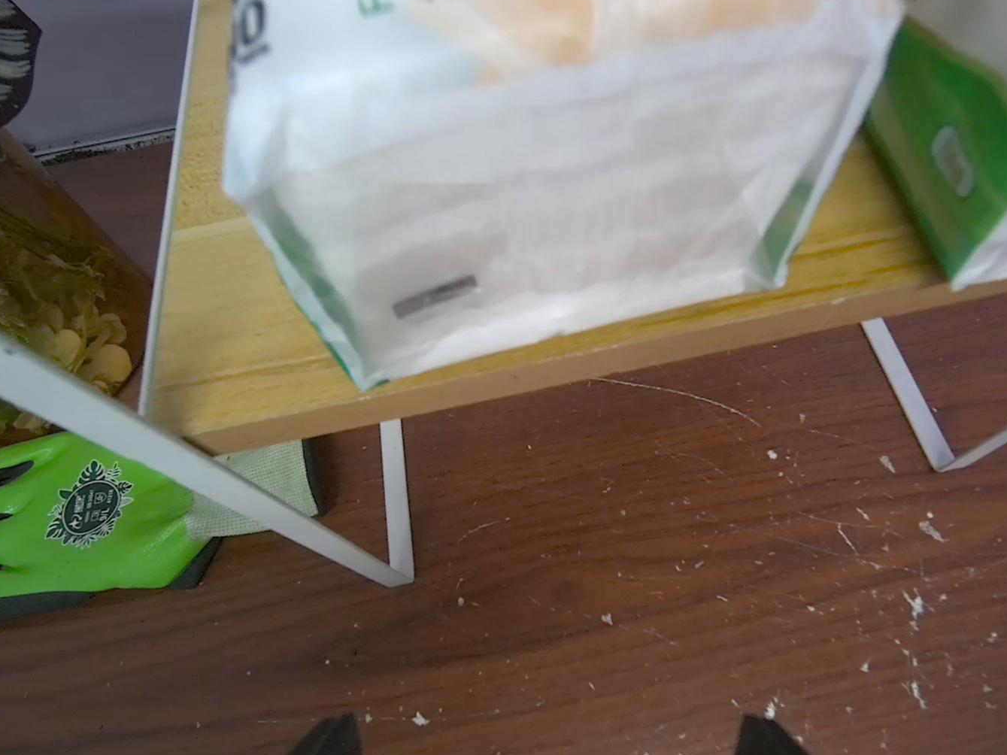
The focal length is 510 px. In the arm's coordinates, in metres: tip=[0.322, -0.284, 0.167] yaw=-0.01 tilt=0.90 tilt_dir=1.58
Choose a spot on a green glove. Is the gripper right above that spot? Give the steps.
Green glove: at (56, 523)
Spot straight below the gripper: (541, 703)
Offset right in the image ≈ -0.247 m
Offset up in the image ≈ 0.077 m
Image right, in the arm's axes = (cos(yaw), sin(yaw)) = (cos(-0.01), sin(-0.01)) = (1.000, -0.010)
Image up, in the arm's axes = (-sin(yaw), cos(yaw)) = (0.010, 1.000)
Move = offset right * image right + offset up * image up = -0.247 * (1.000, -0.010) + 0.077 * (0.010, 1.000) = (-0.246, 0.079) m
New position = tip + move = (0.322, -0.284) + (-0.246, 0.079) = (0.076, -0.205) m
Distance to move = sqrt((-0.246)^2 + 0.079^2) = 0.258 m
Lined up (within 0.02 m)? 0.258 >= 0.02, so no
